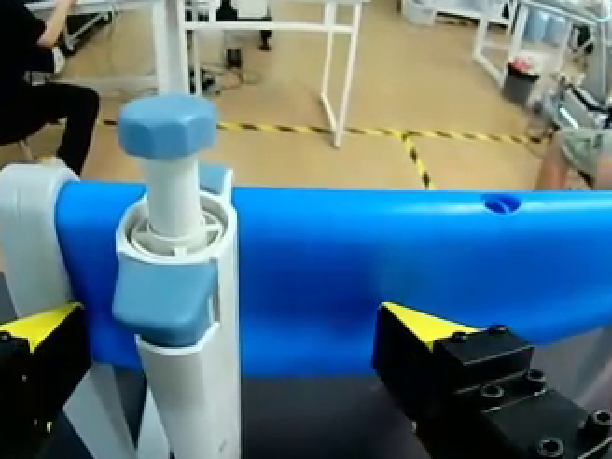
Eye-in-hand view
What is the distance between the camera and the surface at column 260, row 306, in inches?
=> 4.5 inches.
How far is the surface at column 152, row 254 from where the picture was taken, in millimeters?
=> 73 millimeters.
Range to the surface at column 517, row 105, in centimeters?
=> 249.7 centimeters.
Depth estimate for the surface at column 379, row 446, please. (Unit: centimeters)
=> 30.3 centimeters.
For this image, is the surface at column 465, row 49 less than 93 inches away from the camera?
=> No.
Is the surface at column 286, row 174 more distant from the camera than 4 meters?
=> No.
